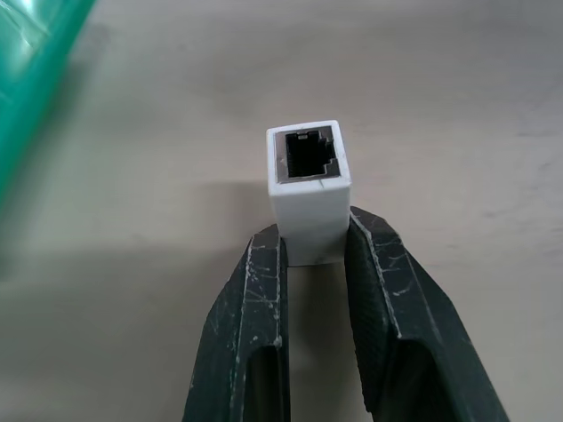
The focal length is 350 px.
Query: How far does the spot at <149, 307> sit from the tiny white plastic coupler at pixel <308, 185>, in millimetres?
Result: 53 millimetres
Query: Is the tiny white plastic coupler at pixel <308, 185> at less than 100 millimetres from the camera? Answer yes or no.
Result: yes
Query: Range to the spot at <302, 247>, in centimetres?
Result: 9.1 centimetres
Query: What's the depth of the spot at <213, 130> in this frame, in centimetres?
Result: 12.4 centimetres
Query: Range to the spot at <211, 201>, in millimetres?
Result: 109 millimetres
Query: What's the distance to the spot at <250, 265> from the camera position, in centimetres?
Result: 7.3 centimetres
